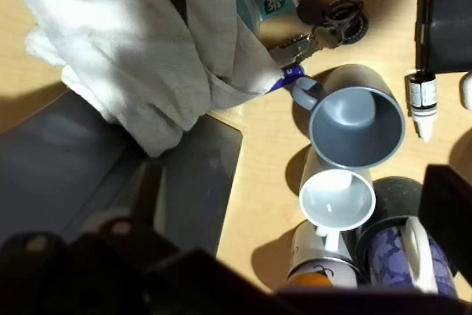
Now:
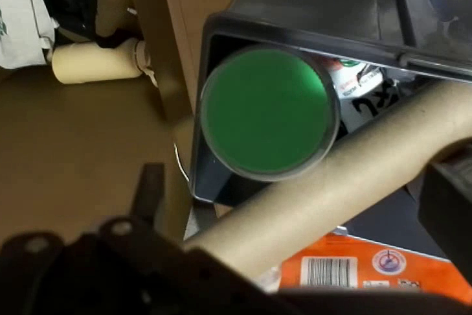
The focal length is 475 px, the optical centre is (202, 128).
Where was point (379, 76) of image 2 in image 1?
hidden
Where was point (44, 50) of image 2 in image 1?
out of view
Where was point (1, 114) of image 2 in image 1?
out of view
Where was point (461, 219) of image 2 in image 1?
on the gripper
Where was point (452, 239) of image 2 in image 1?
on the gripper
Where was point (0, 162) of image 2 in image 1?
out of view
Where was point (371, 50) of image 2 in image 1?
out of view
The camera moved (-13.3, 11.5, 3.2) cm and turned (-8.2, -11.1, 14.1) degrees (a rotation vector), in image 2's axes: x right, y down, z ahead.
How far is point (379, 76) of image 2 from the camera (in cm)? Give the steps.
In image 1: hidden, so can't triangulate
Depth by eye ~ 34.8 cm
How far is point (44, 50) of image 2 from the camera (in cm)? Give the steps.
In image 1: out of view, so can't triangulate
Depth by eye ~ 105.9 cm
